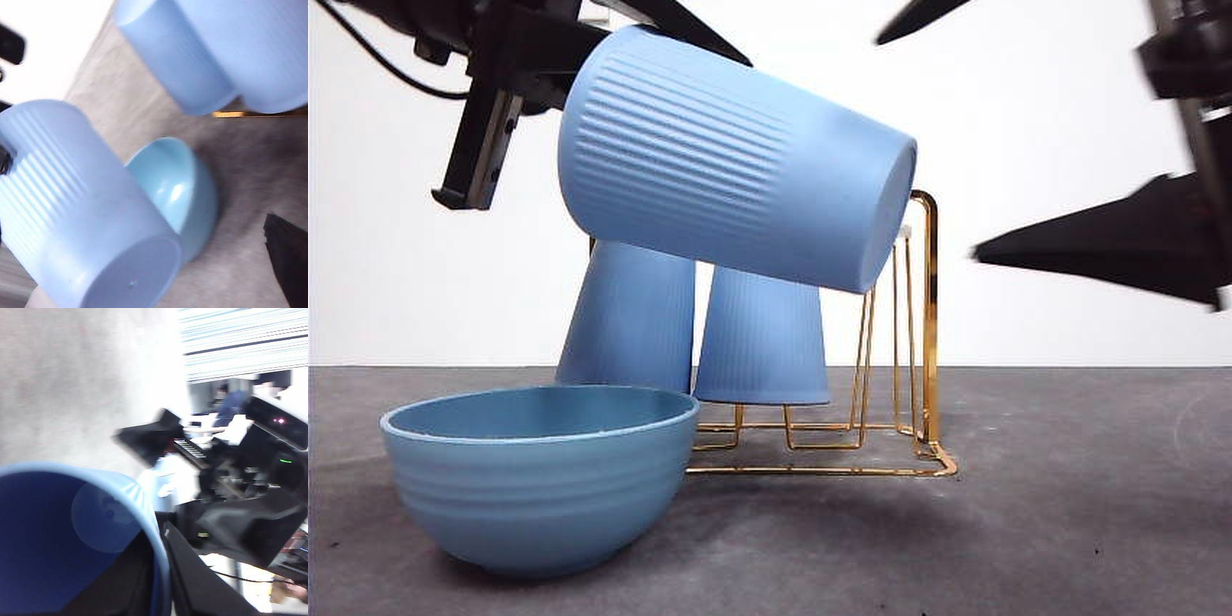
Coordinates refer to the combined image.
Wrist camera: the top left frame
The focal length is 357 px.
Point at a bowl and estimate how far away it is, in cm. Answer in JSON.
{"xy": [178, 190], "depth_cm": 34.1}
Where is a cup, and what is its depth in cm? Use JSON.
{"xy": [71, 205], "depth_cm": 16.8}
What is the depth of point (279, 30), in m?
0.207
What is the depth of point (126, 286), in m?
0.168
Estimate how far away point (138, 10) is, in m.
0.259
